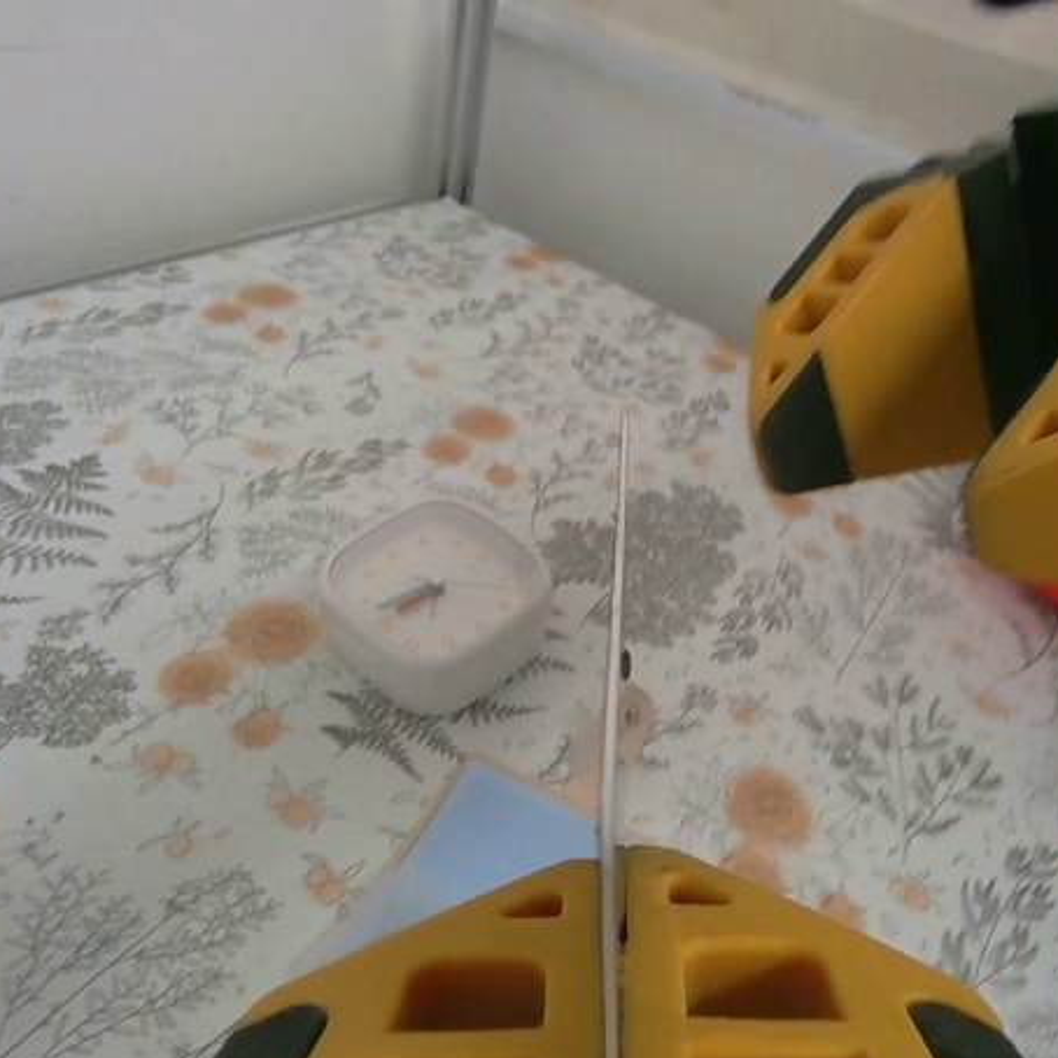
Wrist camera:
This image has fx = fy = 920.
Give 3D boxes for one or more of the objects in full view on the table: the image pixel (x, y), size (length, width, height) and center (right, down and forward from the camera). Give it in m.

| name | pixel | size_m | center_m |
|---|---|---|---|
| white alarm clock | [436, 602] | [0.096, 0.092, 0.045] | [-0.044, 0.039, 0.424] |

